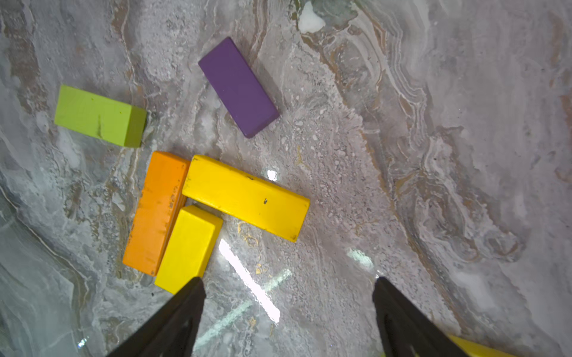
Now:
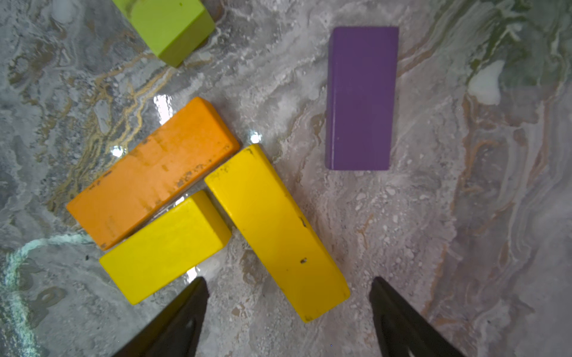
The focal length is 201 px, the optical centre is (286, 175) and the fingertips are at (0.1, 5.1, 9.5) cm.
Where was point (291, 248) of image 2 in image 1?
[252, 198]
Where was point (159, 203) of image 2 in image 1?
[166, 225]
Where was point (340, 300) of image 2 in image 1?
[306, 211]
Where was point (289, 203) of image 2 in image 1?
[235, 173]
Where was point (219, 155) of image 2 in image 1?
[181, 173]
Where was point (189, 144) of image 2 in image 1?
[163, 180]
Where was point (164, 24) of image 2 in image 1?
[118, 128]
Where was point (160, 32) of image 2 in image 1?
[118, 133]
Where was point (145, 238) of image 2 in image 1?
[171, 251]
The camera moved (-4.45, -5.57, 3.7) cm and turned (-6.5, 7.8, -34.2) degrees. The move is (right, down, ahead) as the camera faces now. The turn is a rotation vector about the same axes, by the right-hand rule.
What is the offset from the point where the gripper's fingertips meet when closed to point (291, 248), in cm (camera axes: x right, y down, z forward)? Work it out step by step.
In image 1: (252, 198)
Lens distortion: small
Corrected for the turn = (252, 198) rotated by (6.5, -7.8, 34.2) degrees = (224, 145)
Disparity in y = 145 - 248 = -103 px
Pixels from centre = 145 - 175 = -30 px
Depth = (focal length * move down - pixels from centre * move ahead) / disparity = (201 * (-5.57) - (-30) * 3.7) / (-103) = (-1119.57 - (-111)) / (-103) = -1008.57 / (-103) = 9.8 cm
Right of the camera: about 0.3 cm
Down from the camera: about 3.4 cm
Offset = (right, down, depth) - fingertips = (0.3, 3.4, 9.8) - (0.1, 5.1, 9.5) = (0.2, -1.7, 0.3) cm
Between the fingers? maybe
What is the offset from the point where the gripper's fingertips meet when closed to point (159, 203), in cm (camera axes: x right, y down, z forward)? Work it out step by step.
In image 1: (166, 225)
Lens distortion: small
Corrected for the turn = (166, 225) rotated by (6.5, -7.8, 34.2) degrees = (125, 115)
Disparity in y = 115 - 203 = -88 px
Pixels from centre = 115 - 175 = -60 px
Depth = (focal length * move down - pixels from centre * move ahead) / disparity = (201 * (-5.57) - (-60) * 3.7) / (-88) = (-1119.57 - (-222)) / (-88) = -897.57 / (-88) = 10.2 cm
Right of the camera = (x - centre x) * depth / focal length = (159 - 286) * 10.2 / 201 = -6.4 cm
Down from the camera = (y - centre y) * depth / focal length = (203 - 175) * 10.2 / 201 = 1.4 cm
Offset = (right, down, depth) - fingertips = (-6.4, 1.4, 10.2) - (0.1, 5.1, 9.5) = (-6.5, -3.7, 0.7) cm
Between the fingers? no
